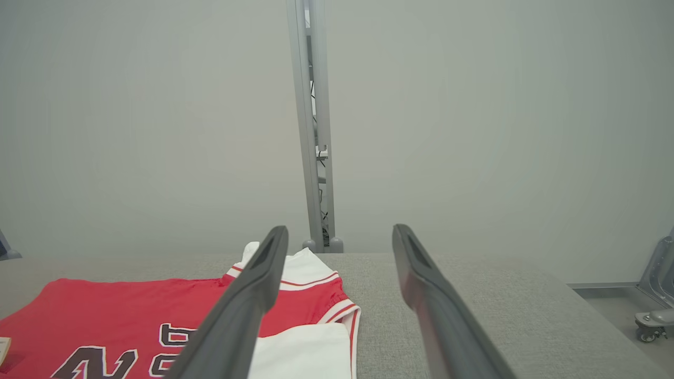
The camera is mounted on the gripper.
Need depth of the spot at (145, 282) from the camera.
about 13.9 in

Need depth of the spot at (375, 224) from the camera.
about 28.5 in

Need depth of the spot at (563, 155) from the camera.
about 24.2 in

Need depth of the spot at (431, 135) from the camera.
about 24.4 in

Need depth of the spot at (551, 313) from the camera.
about 11.5 in

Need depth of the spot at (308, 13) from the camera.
about 21.7 in

